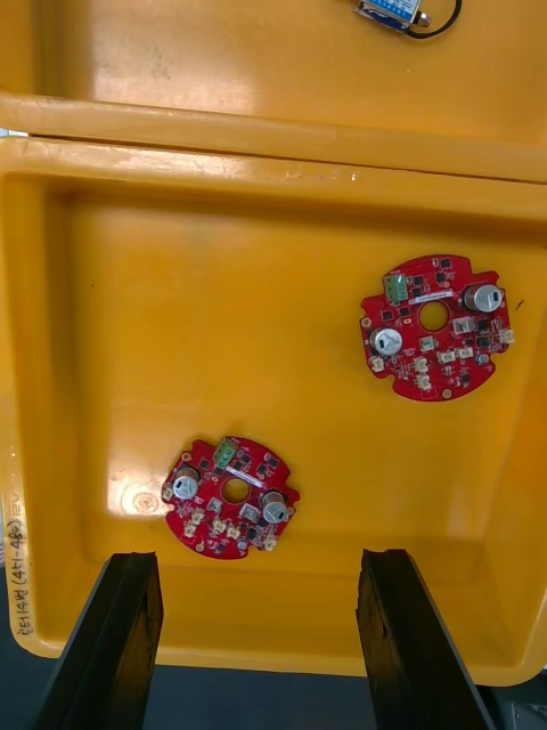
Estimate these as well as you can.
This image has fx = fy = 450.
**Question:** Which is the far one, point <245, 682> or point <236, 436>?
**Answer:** Point <245, 682> is deeper.

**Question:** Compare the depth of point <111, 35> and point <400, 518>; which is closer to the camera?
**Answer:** point <111, 35>

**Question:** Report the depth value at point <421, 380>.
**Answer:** Its depth is about 27.9 cm.

